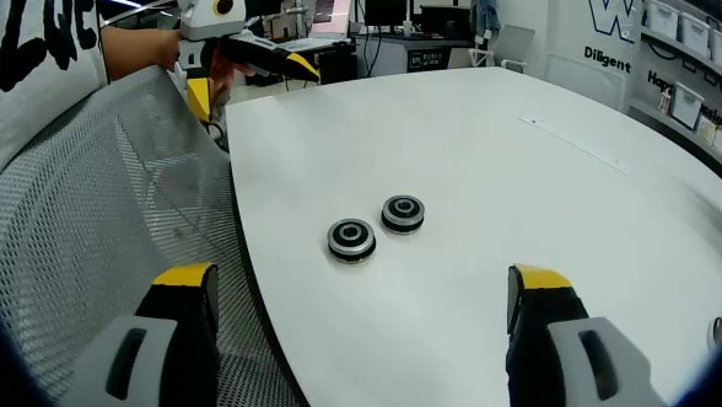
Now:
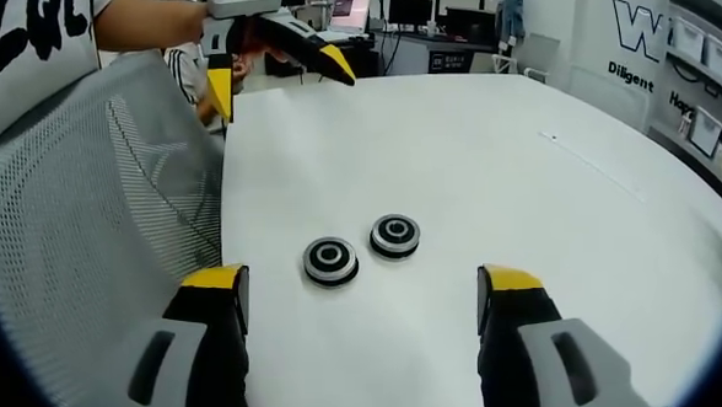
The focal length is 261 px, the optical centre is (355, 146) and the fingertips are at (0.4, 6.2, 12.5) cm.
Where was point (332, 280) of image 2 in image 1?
[354, 254]
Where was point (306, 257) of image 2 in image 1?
[330, 236]
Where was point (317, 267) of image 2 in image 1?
[340, 244]
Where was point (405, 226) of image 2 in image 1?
[411, 204]
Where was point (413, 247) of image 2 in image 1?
[419, 221]
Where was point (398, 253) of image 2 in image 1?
[407, 227]
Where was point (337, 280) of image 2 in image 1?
[358, 255]
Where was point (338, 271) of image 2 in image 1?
[359, 246]
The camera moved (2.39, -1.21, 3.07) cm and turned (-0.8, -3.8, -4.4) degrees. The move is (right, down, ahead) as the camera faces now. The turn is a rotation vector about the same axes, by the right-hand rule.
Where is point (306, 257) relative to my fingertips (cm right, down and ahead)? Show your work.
In image 1: (330, 236)
Lens distortion: small
With the camera's turn undone = (330, 236) rotated by (0.8, 3.8, 4.4) degrees = (341, 230)
Parallax in x = 341 - 306 = 35 px
Pixels from centre = 341 - 355 = -14 px
Depth = (focal length · move right - pixels from centre · move ahead) / parallax = (261 · 2.39 - (-14) · 3.07) / 35 = (623.79 - (-42.98)) / 35 = 666.77 / 35 = 19.1 cm
Right of the camera ≈ -3.9 cm
Down from the camera ≈ 8.8 cm
Offset = (right, down, depth) - fingertips = (-3.9, 8.8, 19.1) - (0.4, 6.2, 12.5) = (-4.3, 2.6, 6.6) cm
Would the fingertips close on that exact spot? no
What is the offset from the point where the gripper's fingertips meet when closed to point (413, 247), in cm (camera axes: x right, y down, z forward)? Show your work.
In image 1: (419, 221)
Lens distortion: too large to triangulate
Depth ≈ 20.7 cm
Right of the camera ≈ 4.9 cm
Down from the camera ≈ 8.6 cm
Offset = (right, down, depth) - fingertips = (4.9, 8.6, 20.7) - (0.4, 6.2, 12.5) = (4.5, 2.4, 8.2) cm
Would the fingertips close on that exact spot? no
